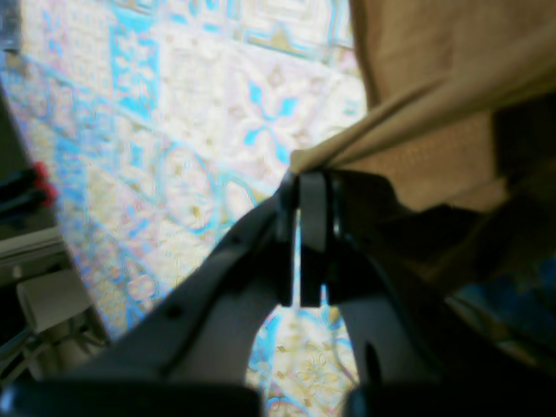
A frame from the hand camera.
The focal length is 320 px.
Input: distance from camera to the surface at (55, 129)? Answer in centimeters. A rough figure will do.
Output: 49 centimeters
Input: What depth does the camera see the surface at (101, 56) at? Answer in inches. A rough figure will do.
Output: 14 inches
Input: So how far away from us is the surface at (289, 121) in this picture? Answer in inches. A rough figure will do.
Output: 9 inches
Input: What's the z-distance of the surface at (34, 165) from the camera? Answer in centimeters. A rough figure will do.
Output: 60 centimeters
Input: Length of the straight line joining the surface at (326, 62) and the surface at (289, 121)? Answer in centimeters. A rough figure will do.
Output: 5 centimeters
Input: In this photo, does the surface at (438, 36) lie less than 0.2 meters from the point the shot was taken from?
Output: Yes
